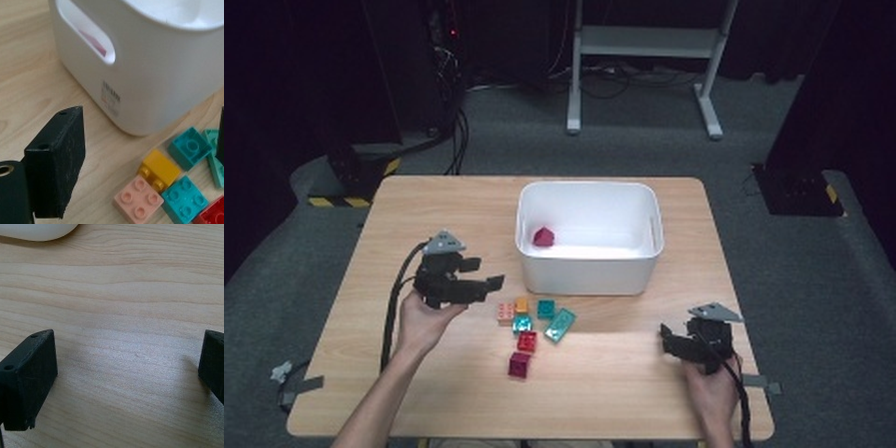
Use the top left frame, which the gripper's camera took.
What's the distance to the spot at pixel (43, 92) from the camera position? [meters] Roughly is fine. 0.28 meters
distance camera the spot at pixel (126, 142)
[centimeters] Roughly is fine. 25 centimeters
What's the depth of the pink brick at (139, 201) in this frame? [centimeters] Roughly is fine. 20 centimeters
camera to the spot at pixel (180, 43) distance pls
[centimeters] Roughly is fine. 13 centimeters
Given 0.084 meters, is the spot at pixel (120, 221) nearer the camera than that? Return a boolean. false
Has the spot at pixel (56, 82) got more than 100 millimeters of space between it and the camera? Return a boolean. true
